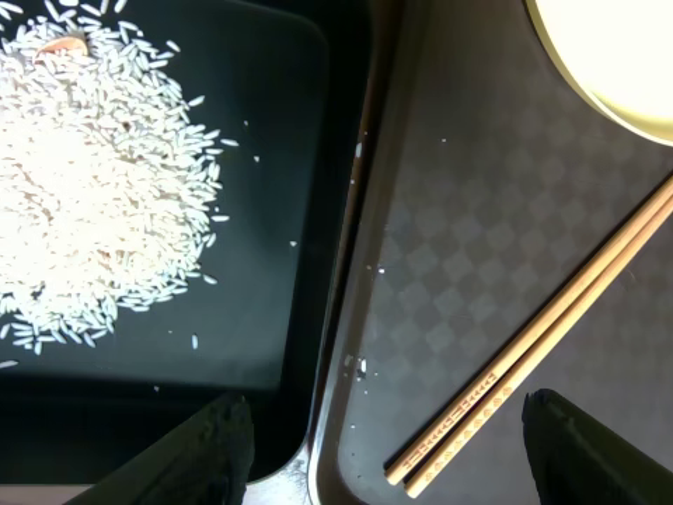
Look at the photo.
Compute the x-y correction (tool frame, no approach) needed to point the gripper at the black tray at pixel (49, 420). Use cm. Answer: 12.8 cm left / 6.1 cm down
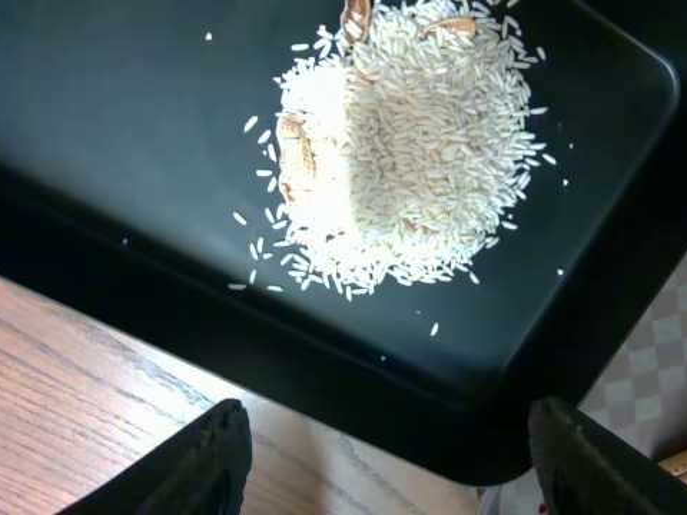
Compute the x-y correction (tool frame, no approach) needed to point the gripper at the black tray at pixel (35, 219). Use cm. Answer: 13.3 cm left / 0.9 cm up
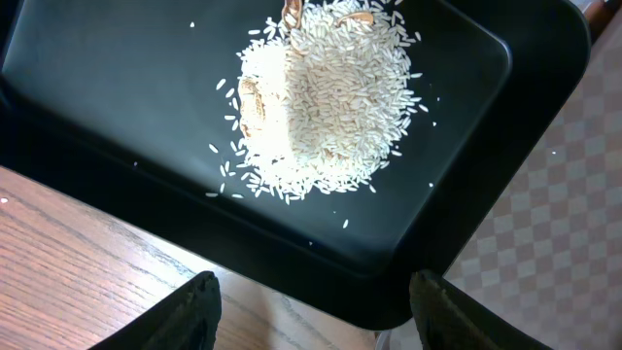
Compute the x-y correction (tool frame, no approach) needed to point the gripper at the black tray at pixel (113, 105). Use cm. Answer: 11.2 cm left / 3.0 cm up
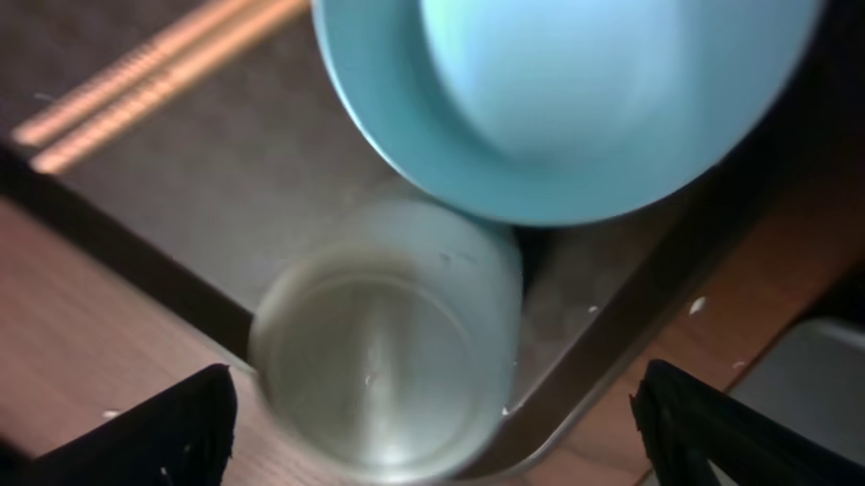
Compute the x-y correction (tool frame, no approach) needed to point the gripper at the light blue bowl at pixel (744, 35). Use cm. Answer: 8.4 cm right / 7.3 cm up
